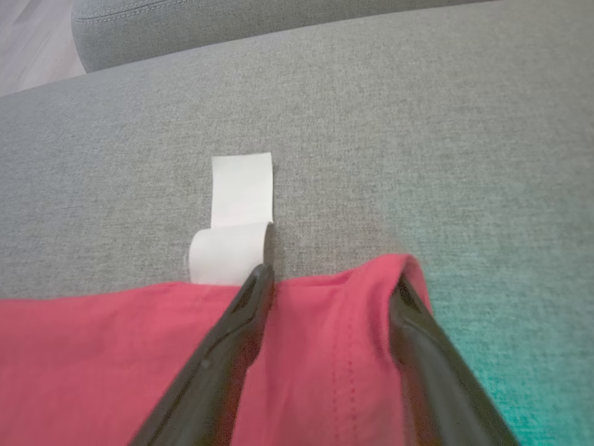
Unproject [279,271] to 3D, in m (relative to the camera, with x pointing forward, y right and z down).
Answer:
(0.110, -0.006, 0.018)

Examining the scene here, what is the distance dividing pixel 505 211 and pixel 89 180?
186mm

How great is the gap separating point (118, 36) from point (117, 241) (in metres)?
0.353

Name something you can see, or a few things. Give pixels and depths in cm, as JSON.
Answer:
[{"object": "white strip", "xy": [241, 210], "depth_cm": 12.7}]

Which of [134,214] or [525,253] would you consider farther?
[134,214]

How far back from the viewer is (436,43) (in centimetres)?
16.0

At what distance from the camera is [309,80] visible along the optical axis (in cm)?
16.2

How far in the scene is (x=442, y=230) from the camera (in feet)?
0.341

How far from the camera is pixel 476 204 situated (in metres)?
0.106

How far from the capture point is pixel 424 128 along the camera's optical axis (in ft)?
0.421

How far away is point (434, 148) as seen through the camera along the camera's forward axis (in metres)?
0.122

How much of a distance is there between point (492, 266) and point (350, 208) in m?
0.053

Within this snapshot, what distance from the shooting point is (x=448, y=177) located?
0.373 feet

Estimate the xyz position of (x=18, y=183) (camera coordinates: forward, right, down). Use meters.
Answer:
(0.174, -0.152, -0.022)

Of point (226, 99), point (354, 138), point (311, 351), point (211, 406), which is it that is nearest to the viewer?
point (211, 406)

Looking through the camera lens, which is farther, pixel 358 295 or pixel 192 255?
pixel 192 255

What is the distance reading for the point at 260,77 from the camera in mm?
175

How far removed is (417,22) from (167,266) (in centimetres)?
19.2
